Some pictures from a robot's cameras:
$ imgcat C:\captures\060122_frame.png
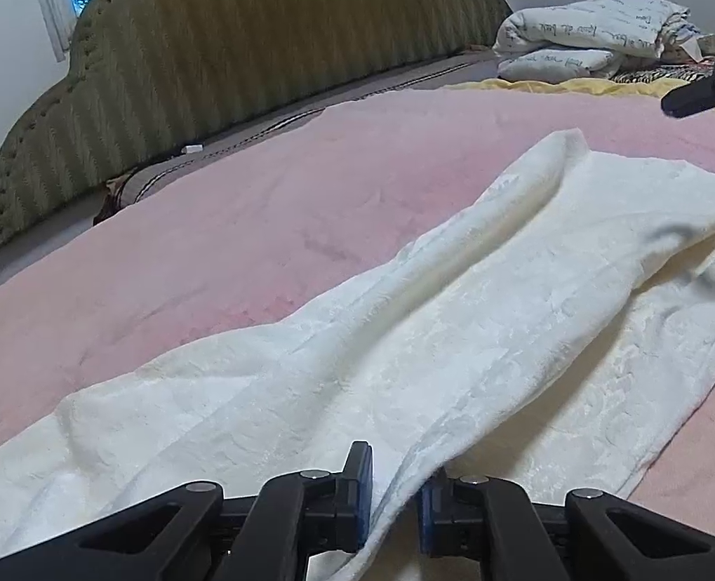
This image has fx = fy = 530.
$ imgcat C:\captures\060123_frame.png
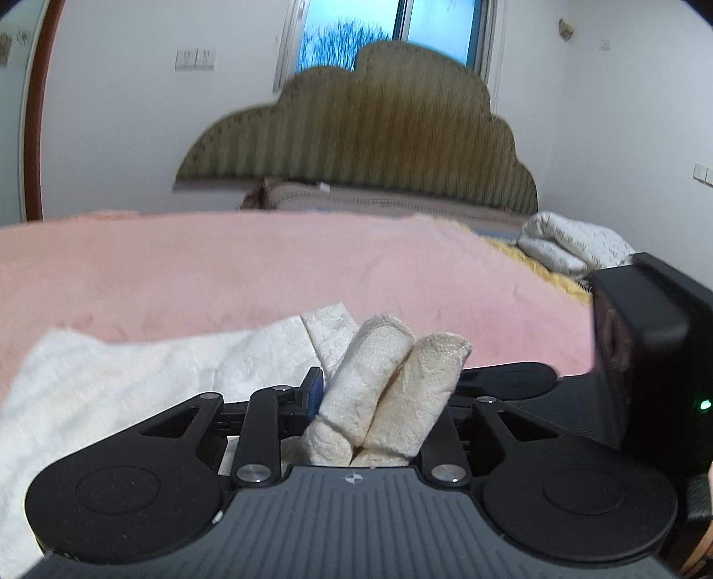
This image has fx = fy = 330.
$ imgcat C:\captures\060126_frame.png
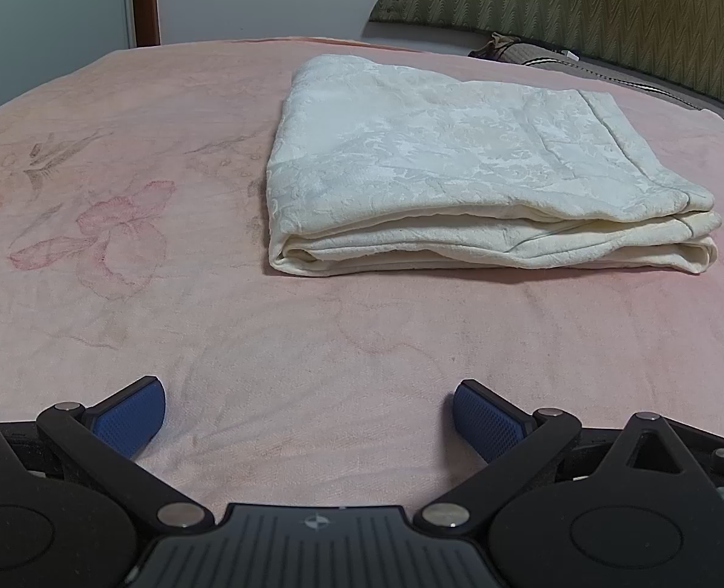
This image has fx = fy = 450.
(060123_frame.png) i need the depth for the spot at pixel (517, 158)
164.5 centimetres
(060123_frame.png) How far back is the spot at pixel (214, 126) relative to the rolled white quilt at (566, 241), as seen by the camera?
26.3 centimetres
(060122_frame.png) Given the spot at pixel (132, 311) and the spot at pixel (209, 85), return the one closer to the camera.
the spot at pixel (132, 311)
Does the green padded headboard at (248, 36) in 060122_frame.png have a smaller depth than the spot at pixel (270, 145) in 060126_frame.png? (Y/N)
N
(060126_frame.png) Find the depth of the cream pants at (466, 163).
24.7 centimetres
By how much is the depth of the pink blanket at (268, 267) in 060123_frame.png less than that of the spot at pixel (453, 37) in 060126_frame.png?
76.3 centimetres
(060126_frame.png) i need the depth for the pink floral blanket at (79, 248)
18.8 centimetres
